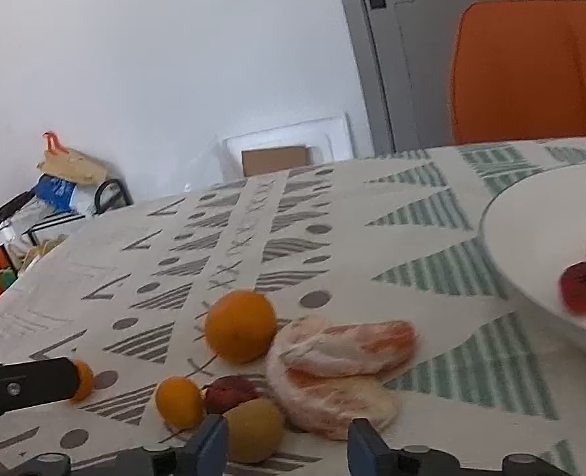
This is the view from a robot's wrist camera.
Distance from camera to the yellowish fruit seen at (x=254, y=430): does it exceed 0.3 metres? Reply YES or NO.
NO

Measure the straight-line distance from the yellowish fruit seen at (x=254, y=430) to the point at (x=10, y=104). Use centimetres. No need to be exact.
~214 centimetres

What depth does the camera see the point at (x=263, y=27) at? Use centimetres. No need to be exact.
~158 centimetres

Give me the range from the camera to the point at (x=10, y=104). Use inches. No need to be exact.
~71 inches

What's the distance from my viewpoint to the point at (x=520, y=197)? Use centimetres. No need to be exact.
~27 centimetres

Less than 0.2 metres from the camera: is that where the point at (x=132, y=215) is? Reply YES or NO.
NO

